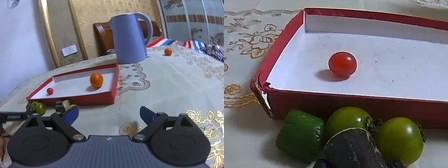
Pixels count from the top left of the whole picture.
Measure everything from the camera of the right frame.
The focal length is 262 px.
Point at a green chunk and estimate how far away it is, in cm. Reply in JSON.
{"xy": [299, 133], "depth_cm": 16.8}
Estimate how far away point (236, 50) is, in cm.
30.0
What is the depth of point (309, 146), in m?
0.168
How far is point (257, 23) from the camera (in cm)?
37.8
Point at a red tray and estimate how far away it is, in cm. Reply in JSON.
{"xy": [431, 110], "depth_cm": 20.1}
